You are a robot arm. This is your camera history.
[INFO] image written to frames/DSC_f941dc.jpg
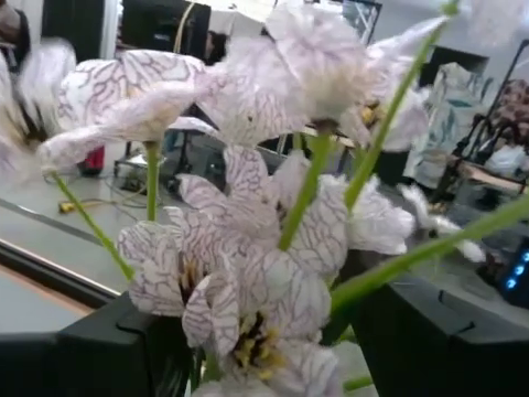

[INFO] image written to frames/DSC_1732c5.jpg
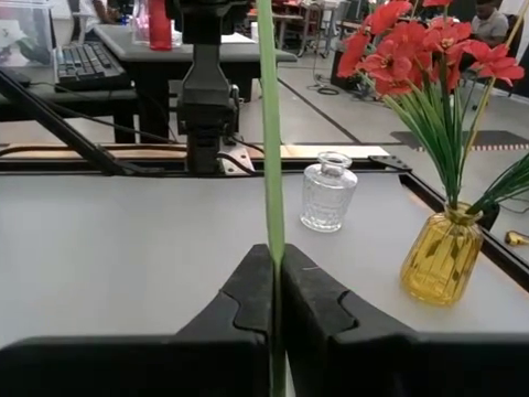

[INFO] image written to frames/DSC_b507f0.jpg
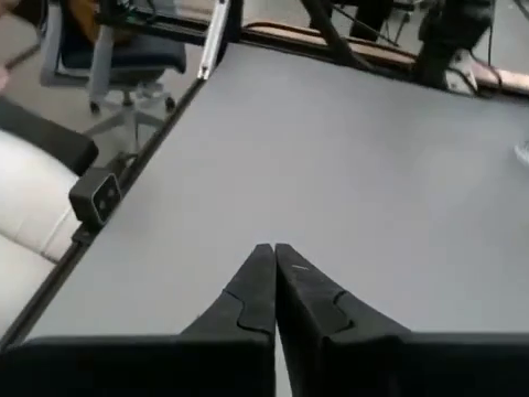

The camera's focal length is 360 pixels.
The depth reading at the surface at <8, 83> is 6.0ft.
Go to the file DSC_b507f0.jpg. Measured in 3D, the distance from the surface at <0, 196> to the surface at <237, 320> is 2.0ft.
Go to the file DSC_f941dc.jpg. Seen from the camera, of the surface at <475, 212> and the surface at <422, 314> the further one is the surface at <475, 212>.
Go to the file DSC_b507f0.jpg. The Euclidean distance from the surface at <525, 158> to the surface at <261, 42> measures 1.6ft.
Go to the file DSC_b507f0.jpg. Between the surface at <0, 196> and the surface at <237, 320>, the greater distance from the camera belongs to the surface at <0, 196>.
